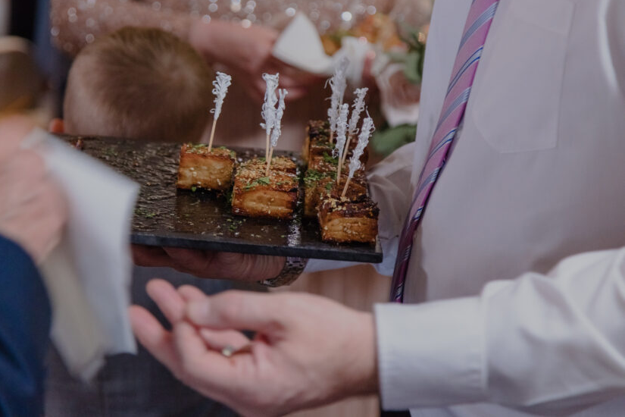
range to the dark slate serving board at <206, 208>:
0.92 m
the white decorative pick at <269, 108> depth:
0.88 m
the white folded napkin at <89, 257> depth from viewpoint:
0.66 m
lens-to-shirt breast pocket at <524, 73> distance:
0.76 m
